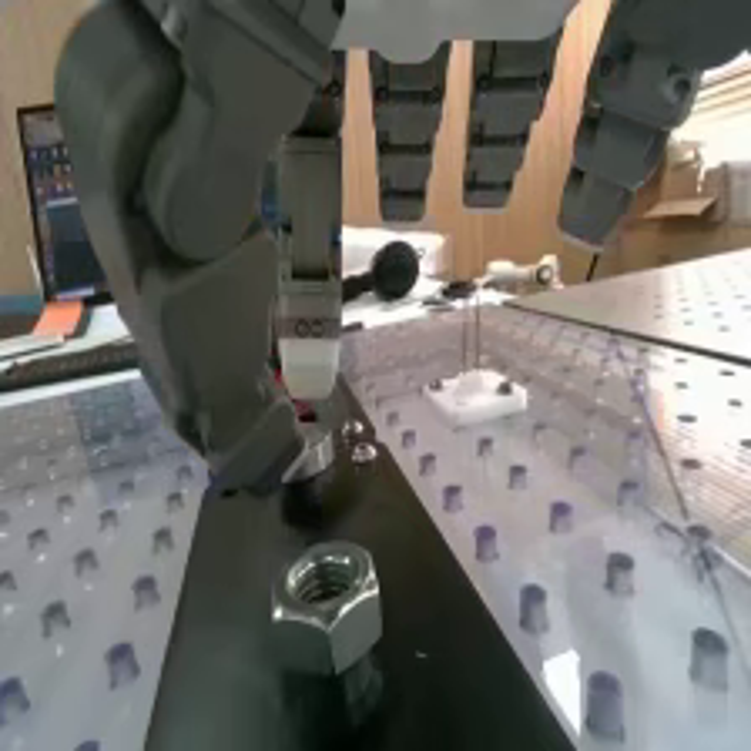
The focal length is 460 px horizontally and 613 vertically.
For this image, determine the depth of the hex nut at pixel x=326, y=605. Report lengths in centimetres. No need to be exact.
8 cm.

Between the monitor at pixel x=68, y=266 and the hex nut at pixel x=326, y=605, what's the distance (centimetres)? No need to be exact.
The distance is about 111 cm.

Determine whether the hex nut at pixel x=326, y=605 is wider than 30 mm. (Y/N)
N

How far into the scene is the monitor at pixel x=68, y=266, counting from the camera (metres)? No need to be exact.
The monitor at pixel x=68, y=266 sits about 0.96 m away.

